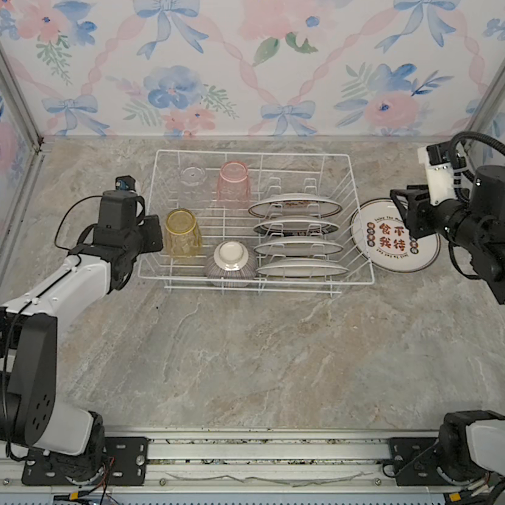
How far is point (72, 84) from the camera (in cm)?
112.9
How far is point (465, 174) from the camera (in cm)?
65.5
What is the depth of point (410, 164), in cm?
118.1
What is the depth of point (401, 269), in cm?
96.9
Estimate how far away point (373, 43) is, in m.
1.047
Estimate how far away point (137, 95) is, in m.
1.155
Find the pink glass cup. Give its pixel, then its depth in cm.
(236, 190), 101.8 cm
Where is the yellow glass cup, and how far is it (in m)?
(185, 234), 0.917 m
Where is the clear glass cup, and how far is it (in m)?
(195, 174), 1.018 m
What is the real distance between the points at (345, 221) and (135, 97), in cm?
60.4
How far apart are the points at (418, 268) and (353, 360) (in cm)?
25.1
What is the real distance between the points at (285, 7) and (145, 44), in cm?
32.8
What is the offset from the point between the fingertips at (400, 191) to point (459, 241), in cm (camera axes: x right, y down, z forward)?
2.8, 7.0, -14.6
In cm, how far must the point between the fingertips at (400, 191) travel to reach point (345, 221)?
20.7
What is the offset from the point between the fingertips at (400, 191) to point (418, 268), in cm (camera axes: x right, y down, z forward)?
10.4, 16.5, 17.2
